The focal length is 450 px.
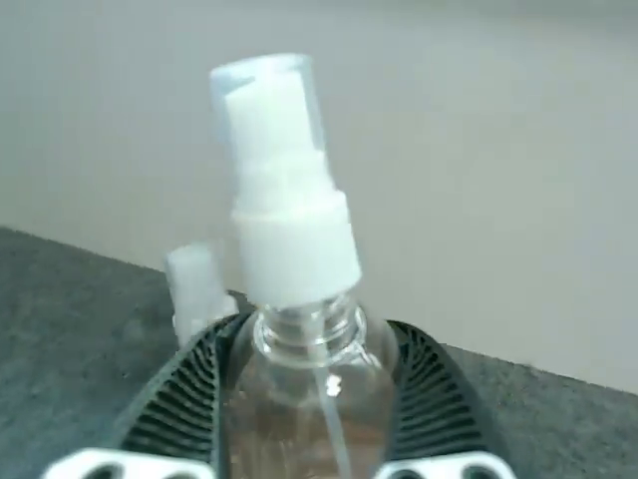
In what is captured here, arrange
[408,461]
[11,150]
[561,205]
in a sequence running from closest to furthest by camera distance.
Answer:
[408,461] < [561,205] < [11,150]

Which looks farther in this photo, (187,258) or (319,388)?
(187,258)

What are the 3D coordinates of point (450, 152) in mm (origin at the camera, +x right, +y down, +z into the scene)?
(67, -49, 251)

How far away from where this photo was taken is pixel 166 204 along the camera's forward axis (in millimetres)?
339

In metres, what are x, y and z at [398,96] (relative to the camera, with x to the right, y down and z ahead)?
(0.037, -0.078, 0.244)

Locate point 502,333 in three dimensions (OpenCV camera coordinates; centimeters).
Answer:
(11.6, 6.3, 30.4)

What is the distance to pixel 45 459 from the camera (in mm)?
245

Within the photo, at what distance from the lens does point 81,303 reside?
0.338 metres

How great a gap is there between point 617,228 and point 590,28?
0.347ft

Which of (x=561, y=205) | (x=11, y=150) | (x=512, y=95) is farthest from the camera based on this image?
(x=11, y=150)

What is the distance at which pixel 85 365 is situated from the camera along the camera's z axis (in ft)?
0.967

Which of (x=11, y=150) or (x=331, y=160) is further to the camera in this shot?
(x=11, y=150)

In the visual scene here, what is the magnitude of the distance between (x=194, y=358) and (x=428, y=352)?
0.176 feet

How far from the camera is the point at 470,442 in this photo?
8.0 centimetres

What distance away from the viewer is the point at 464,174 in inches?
10.06

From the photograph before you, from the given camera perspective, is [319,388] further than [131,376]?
No

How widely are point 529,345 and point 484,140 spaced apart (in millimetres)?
147

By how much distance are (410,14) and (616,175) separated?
5.23 inches

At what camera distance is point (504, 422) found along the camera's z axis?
27.4cm

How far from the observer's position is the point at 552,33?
0.682 ft

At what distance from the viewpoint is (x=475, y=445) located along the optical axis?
80 millimetres

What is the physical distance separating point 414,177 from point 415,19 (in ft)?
0.275

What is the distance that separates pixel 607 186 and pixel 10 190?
1.475 feet
